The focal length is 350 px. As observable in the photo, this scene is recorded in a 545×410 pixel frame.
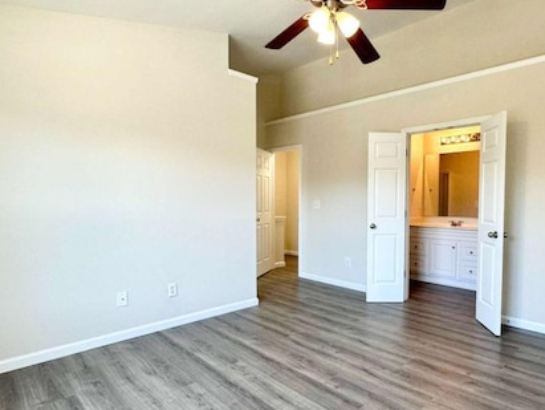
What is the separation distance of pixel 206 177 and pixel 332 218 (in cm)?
210

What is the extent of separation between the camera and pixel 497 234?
3.09 metres

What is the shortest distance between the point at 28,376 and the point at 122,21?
3.15 meters

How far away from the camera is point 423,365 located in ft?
8.65

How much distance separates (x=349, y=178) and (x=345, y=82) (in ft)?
4.79

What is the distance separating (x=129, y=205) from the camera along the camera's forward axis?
3.65m

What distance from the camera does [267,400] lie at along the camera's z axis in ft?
7.74

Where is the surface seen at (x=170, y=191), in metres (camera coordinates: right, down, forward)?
(-1.01, -0.13, 3.86)

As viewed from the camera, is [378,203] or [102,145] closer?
[102,145]

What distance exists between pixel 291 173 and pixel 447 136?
10.8 feet

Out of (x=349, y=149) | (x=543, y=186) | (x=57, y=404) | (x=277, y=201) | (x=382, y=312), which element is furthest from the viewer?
(x=277, y=201)

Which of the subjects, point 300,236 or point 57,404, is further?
point 300,236

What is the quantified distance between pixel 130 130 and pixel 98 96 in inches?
14.7

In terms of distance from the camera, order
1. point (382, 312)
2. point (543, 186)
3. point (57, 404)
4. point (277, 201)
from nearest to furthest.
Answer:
1. point (57, 404)
2. point (543, 186)
3. point (382, 312)
4. point (277, 201)

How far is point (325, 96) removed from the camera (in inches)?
217

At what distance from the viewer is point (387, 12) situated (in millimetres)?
3895

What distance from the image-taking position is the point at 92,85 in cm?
349

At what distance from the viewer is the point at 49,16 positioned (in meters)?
3.37

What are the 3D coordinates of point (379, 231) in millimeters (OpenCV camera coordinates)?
(1424, 351, 4388)

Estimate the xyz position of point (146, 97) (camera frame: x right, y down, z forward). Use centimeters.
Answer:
(-118, -104, 373)

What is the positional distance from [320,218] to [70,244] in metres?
3.25

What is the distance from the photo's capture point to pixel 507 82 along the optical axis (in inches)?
131

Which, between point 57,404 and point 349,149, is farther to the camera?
point 349,149
